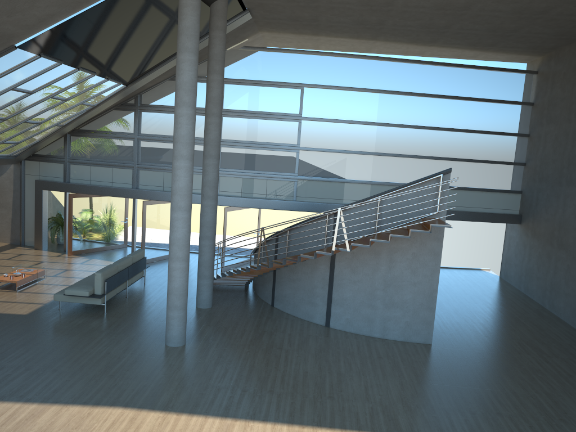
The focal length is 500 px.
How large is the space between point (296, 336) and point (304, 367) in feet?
4.84

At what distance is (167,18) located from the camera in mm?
10451

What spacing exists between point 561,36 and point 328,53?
20.0ft

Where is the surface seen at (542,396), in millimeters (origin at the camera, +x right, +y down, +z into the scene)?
(4227, 3003, 8284)

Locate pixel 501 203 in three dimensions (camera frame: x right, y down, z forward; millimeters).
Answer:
(6779, -384, 15840)

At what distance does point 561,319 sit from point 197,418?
32.8ft

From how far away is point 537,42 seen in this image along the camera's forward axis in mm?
13457

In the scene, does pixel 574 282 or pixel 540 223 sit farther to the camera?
pixel 540 223

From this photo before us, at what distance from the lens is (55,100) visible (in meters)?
12.4

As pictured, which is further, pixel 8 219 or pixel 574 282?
pixel 8 219

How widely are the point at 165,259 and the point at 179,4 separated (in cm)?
935

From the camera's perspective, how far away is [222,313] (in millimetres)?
11355

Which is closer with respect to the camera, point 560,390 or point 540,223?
point 560,390

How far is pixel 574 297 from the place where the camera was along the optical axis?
481 inches

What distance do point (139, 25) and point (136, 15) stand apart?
502 mm

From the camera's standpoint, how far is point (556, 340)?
11112 mm

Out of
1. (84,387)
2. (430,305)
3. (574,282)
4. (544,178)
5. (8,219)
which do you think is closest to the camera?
(84,387)

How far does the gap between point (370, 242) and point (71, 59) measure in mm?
7168

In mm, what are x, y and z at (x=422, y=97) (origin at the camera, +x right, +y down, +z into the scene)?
(4073, -3612, 15145)

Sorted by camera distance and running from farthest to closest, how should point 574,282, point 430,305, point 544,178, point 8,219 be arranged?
1. point 8,219
2. point 544,178
3. point 574,282
4. point 430,305

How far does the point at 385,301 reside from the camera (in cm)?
1035

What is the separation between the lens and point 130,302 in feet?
38.3

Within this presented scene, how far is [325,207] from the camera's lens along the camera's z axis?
1503cm
